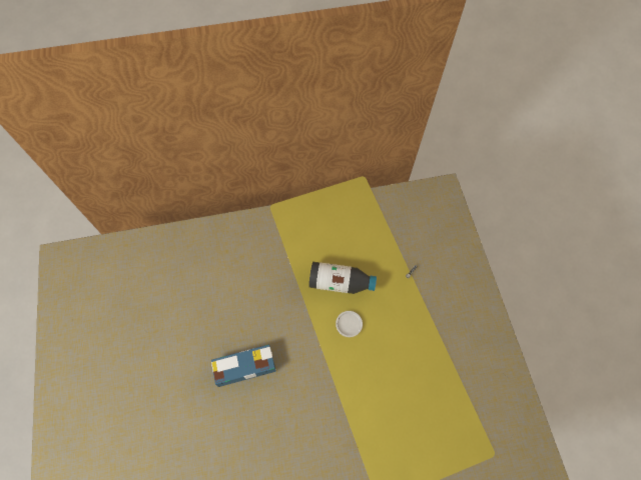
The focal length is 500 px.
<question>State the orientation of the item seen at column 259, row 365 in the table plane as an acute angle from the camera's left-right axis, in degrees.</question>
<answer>about 15 deg</answer>
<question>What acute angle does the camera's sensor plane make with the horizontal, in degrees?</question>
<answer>about 25 deg</answer>
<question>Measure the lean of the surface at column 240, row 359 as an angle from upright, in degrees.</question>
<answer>about 90 deg</answer>
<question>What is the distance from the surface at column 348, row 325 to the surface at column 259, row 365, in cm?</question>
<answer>about 19 cm</answer>
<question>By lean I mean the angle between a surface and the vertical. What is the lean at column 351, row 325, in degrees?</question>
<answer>about 90 deg</answer>
